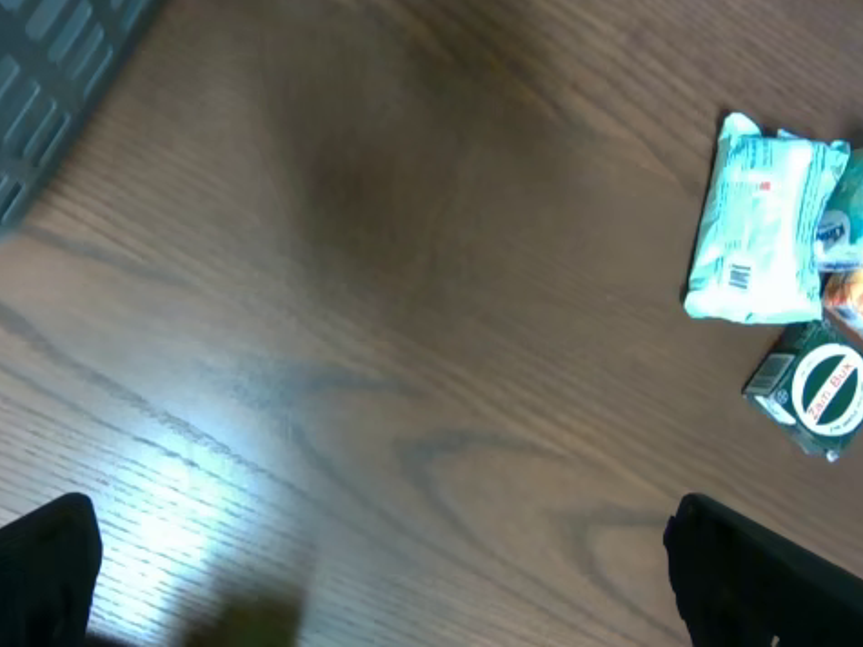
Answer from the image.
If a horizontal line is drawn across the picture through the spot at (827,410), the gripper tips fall below it.
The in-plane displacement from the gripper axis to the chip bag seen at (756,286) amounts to 8.7 inches right and 2.4 inches down.
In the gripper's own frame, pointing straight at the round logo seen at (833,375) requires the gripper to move down.
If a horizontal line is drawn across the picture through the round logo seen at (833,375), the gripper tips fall below it.
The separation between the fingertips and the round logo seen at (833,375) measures 15.0 inches.
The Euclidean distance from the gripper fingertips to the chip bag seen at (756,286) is 13.3 inches.
